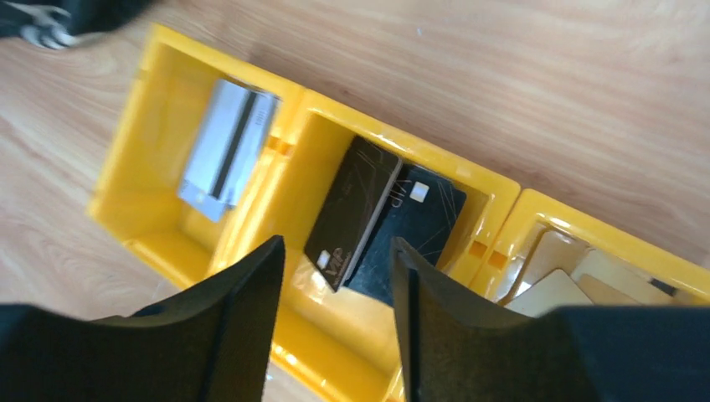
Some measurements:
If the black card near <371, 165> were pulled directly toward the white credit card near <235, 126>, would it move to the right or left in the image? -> left
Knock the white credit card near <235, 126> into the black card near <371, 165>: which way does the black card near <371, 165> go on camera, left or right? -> right
